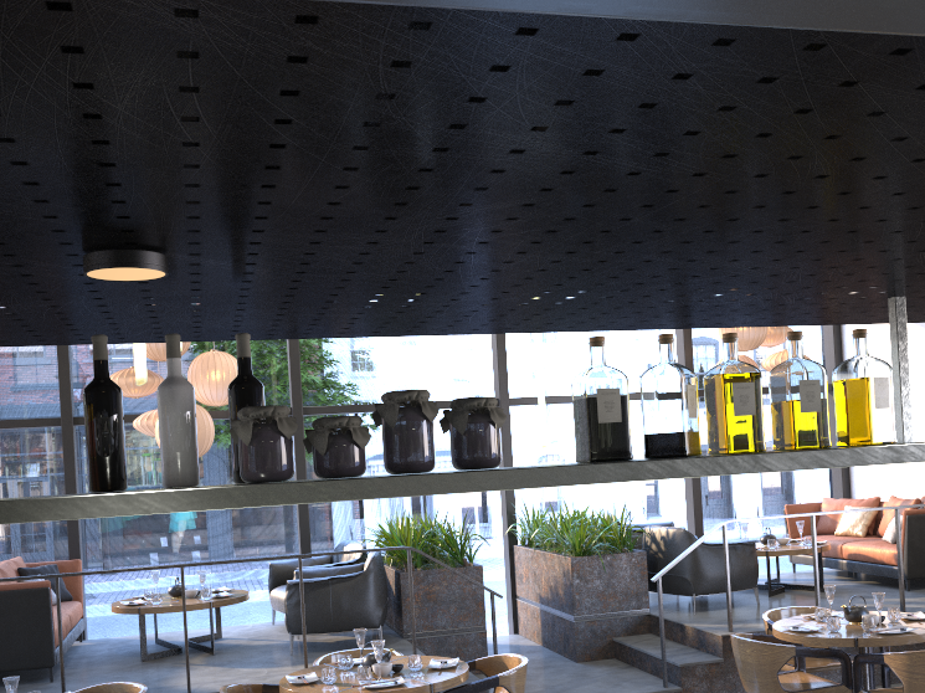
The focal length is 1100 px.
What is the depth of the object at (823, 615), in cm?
749.5
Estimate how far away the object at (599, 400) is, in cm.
241.6
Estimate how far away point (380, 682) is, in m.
6.019
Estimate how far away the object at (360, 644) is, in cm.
666.0
